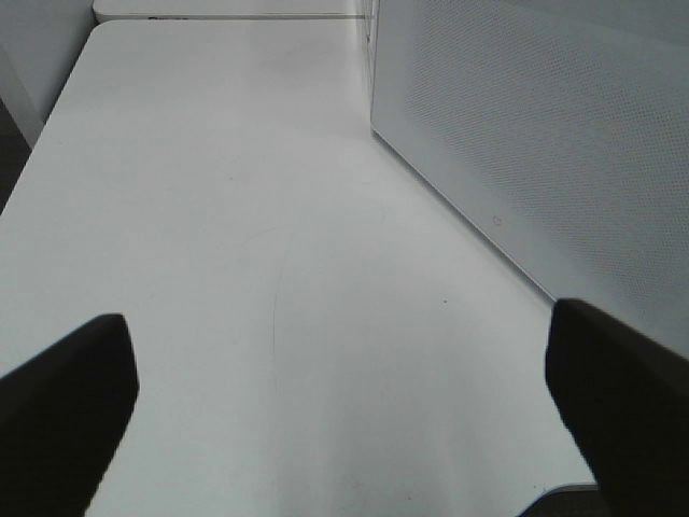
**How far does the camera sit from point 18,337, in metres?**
The camera is 0.383 m from point 18,337.

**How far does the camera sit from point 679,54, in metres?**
The camera is 0.250 m from point 679,54.

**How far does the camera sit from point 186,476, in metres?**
The camera is 0.323 m from point 186,476.

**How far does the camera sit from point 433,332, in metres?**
The camera is 0.391 m from point 433,332.

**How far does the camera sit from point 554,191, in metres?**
The camera is 0.353 m from point 554,191.

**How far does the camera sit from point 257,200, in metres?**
The camera is 0.477 m from point 257,200.

